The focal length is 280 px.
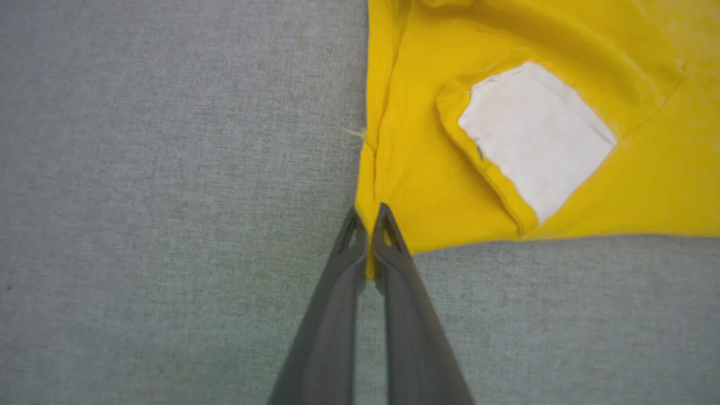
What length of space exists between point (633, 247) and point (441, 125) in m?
0.116

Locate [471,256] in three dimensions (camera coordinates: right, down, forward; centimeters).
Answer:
(5.4, 3.1, 13.2)

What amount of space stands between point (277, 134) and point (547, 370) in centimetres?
17.2

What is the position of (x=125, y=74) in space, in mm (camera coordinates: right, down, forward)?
(-120, -61, 138)

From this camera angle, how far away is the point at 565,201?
0.422ft

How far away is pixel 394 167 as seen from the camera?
5.06 inches

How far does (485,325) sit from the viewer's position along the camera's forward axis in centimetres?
12.8

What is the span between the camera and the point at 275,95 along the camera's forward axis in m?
0.139

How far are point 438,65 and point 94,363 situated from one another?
0.688 ft

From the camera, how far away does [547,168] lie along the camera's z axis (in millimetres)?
131

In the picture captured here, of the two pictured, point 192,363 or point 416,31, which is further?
point 416,31

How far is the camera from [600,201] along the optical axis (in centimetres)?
13.2

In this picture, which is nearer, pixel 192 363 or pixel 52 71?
pixel 192 363

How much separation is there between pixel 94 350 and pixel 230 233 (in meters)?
0.077

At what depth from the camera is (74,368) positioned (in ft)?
0.368

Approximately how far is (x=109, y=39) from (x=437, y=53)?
17.2 centimetres

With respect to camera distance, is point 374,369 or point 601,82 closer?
point 374,369

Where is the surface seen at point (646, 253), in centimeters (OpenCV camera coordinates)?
(14.7, 3.1, 13.4)

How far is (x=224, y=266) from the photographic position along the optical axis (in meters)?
0.122

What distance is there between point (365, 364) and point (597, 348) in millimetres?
112

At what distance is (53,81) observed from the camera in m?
0.137
